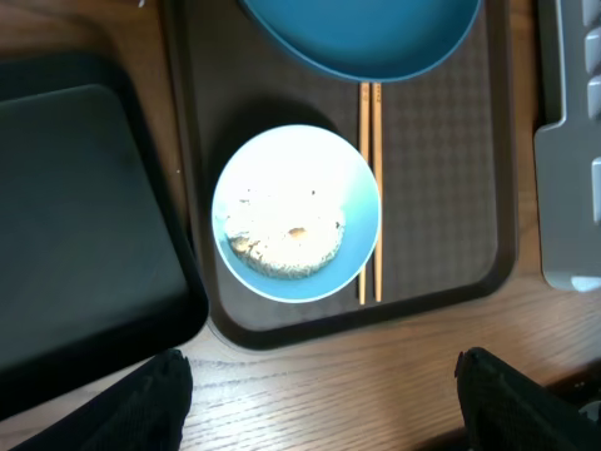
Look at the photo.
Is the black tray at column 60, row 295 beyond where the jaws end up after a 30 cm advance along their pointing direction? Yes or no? no
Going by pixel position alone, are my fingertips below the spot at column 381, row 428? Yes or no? no
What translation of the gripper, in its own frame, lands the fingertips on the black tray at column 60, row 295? 17.3 cm left; 8.7 cm down; 15.0 cm forward
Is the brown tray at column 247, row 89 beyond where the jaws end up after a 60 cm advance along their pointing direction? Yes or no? no
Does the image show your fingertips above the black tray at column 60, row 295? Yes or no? no
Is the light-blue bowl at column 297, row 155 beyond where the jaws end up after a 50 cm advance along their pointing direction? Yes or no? no
